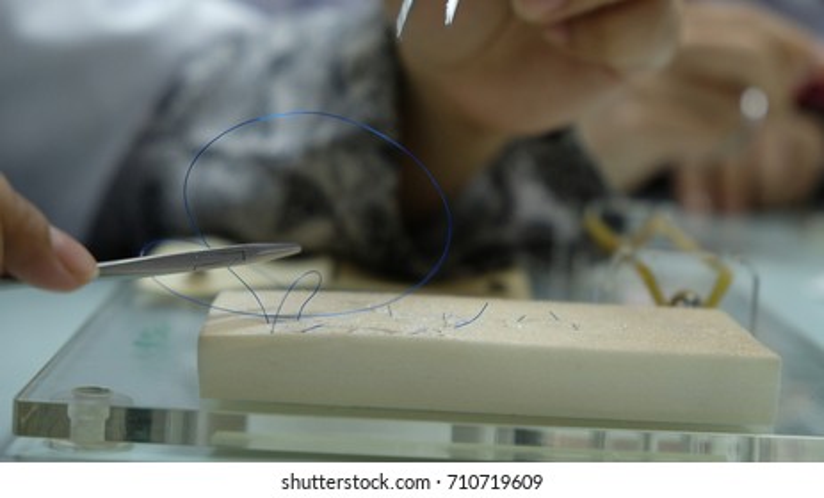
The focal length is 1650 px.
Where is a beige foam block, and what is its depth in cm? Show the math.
Pixel: (488, 356)
Opposite edges: (200, 345), (776, 372)
Size in the image = √((776 − 200)² + (372 − 345)²) = 577 px
True size ≈ 12.5 cm
Depth = focal length × true size ÷ size in the image = 1650 × 12.5 ÷ 577 = 35.7 cm
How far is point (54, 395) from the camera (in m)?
0.36
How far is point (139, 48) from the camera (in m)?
0.53
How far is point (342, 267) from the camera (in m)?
0.50
